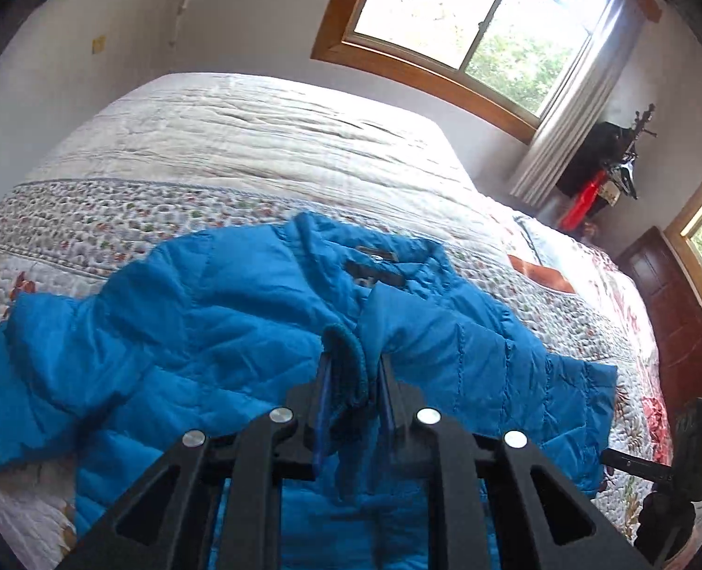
Q: Give me the depth of the surface at (487, 460).
A: approximately 6.1 cm
Q: Is the surface at (247, 421) farther from the camera than the surface at (522, 196), or is it the other way around?
A: the surface at (522, 196)
Q: which one is more distant the surface at (225, 334) or the surface at (219, 154)
A: the surface at (219, 154)
